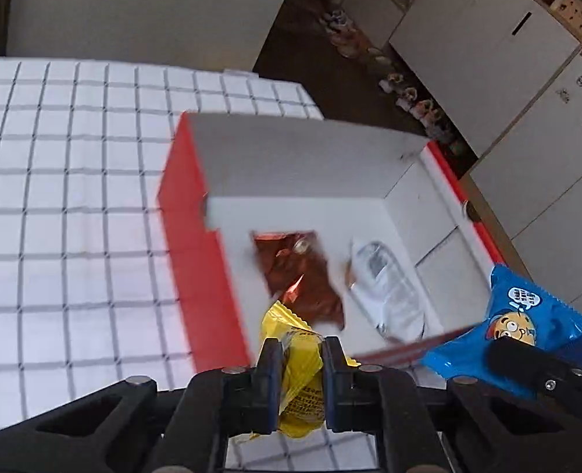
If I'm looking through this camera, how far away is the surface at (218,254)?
Maybe 10.4 inches.
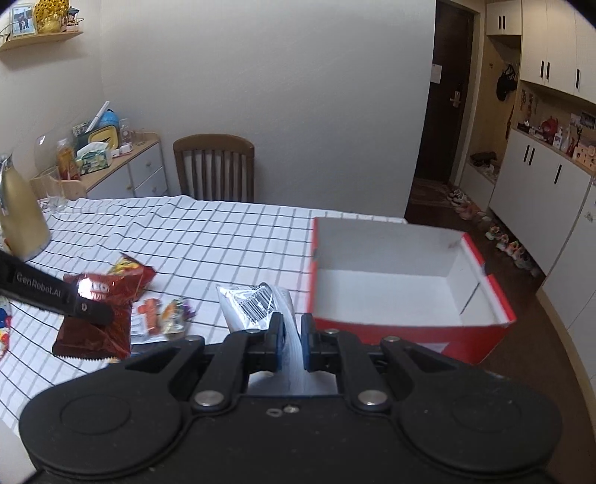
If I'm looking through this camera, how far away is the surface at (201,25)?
Maybe 34.5 inches.
